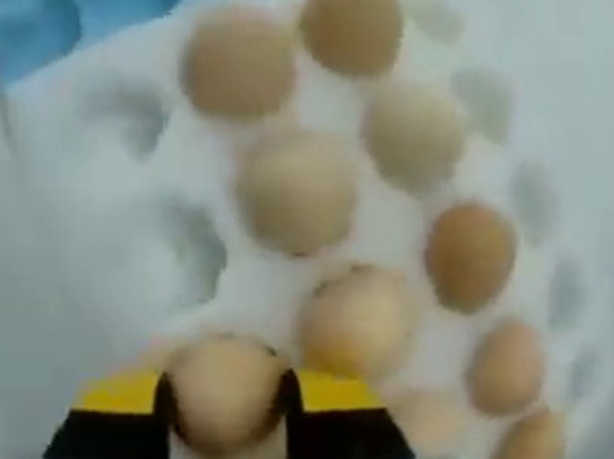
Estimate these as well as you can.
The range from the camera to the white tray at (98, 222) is 11.7 centimetres.
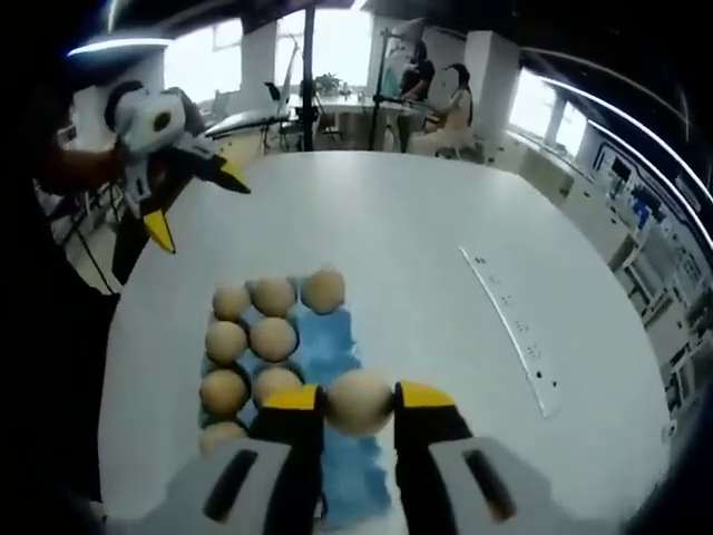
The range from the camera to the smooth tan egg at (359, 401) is 9.3 centimetres.
